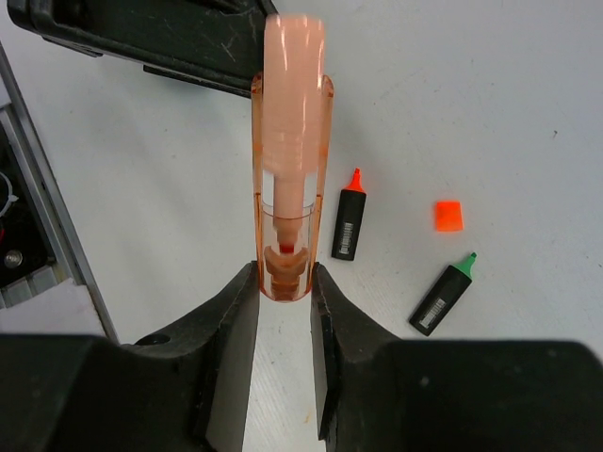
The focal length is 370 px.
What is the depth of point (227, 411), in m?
0.083
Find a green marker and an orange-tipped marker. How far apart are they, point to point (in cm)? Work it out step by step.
Green marker: at (455, 280), depth ~ 37.0 cm
Orange-tipped marker: at (352, 198), depth ~ 38.9 cm
Gap across the image ~ 13.1 cm
Depth gap = 38.9 - 37.0 = 1.9 cm
Total distance = sqrt(gap across the image**2 + depth gap**2) = sqrt(13.1**2 + 1.9**2) = 13.2 cm
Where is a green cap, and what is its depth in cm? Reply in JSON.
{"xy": [465, 264], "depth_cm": 37.7}
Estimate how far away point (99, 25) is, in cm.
10.9
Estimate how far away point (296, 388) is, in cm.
37.0
